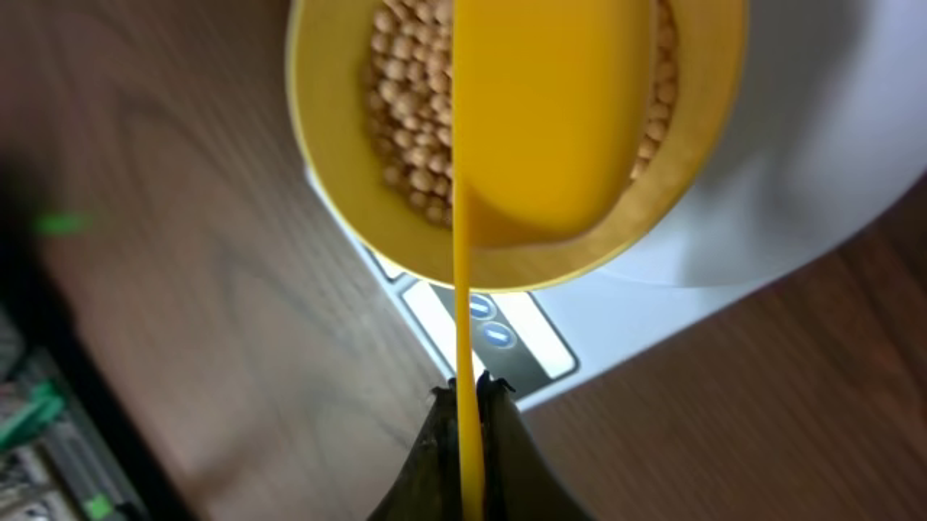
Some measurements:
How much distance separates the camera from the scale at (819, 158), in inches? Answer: 5.3
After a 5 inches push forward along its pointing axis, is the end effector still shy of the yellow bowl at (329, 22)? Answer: Nope.
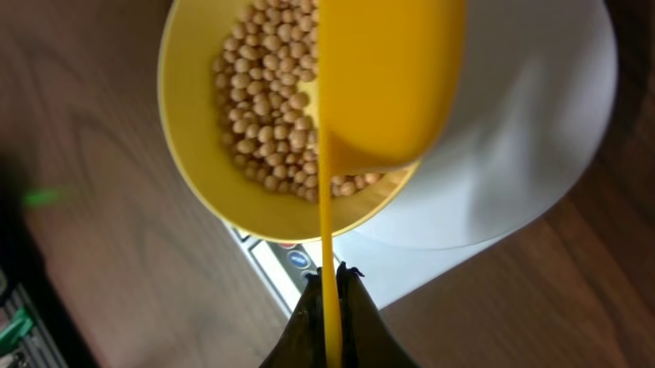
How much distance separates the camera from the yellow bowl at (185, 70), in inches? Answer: 5.9
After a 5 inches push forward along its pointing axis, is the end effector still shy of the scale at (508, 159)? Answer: Nope.
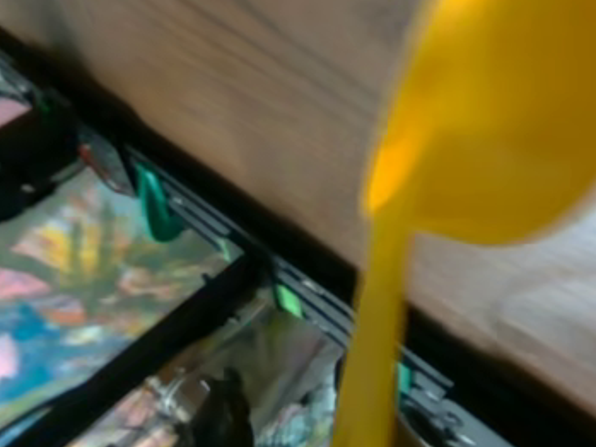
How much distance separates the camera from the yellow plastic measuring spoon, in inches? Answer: 5.5
